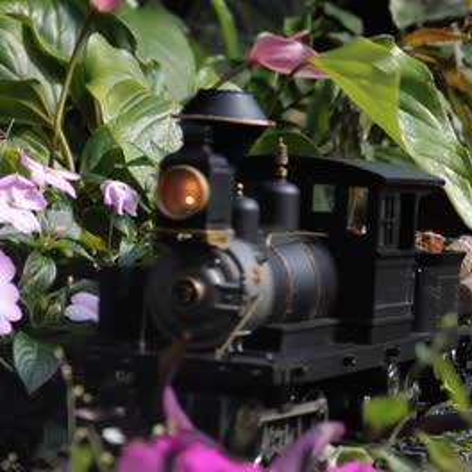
Question: please estimate depth for the miniature steam locomotive at 279,283
Answer in meters. Return JSON.
Answer: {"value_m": 1.23}

Question: please estimate depth for the large green leaf at 408,115
Answer in meters. Return JSON.
Answer: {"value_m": 1.51}

Question: please estimate depth for point 202,306
Answer in meters. Return JSON.
Answer: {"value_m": 1.16}

Question: please estimate depth for the plant stem at 67,93
Answer in meters. Return JSON.
Answer: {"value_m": 1.54}

Question: please estimate depth for point 77,251
Answer in meters. Return JSON.
Answer: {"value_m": 1.40}

